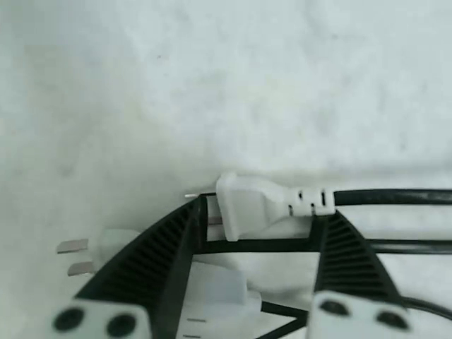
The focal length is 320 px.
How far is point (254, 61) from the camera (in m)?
0.115
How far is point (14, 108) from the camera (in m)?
0.120
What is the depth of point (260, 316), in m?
0.147
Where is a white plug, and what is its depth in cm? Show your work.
Position in the image: (253, 203)
Edges: (220, 209), (314, 187)
Apparent size = √((314 − 220)² + (209 − 187)²) = 97 px
Real size ≈ 3.8 cm
Distance = focal length × real size ÷ apparent size = 320 × 3.8 ÷ 97 = 12.5 cm
